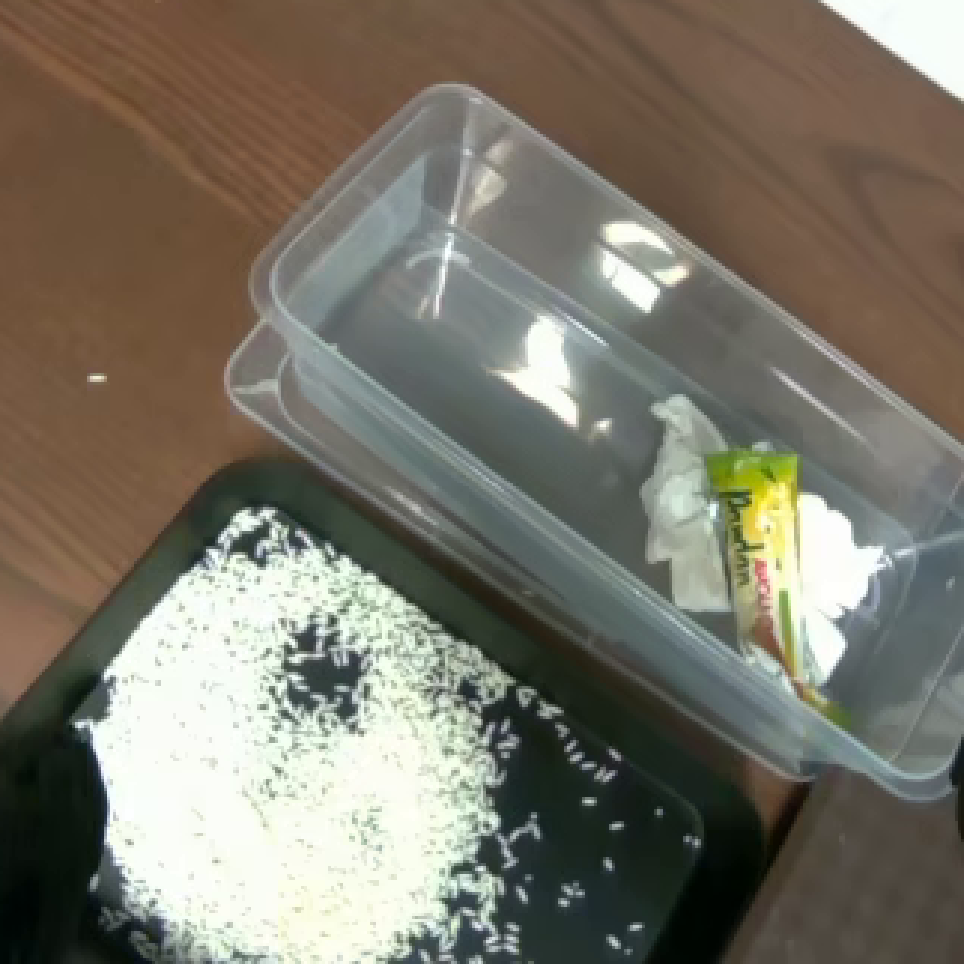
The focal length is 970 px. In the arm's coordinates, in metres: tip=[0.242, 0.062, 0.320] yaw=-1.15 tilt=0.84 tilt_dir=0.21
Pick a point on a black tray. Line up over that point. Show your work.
Black tray: pixel (678, 887)
Where the gripper would land: (330, 788)
Offset right in the picture ≈ 0.148 m
Offset up in the picture ≈ -0.038 m
Picture right, in the arm's axes = (cos(yaw), sin(yaw)) = (cos(-1.15), sin(-1.15)) = (0.408, -0.913)
Picture up, in the arm's axes = (-sin(yaw), cos(yaw)) = (0.913, 0.408)
Move = offset right · picture right + offset up · picture up = 0.148 · (0.408, -0.913) + (-0.038) · (0.913, 0.408) = (0.026, -0.151) m
New position = tip + move = (0.242, 0.062) + (0.026, -0.151) = (0.268, -0.089) m
Distance to move = √(0.026² + (-0.151)²) = 0.153 m
Lined up before moving (within 0.02 m)? 0.153 ≥ 0.02, so no
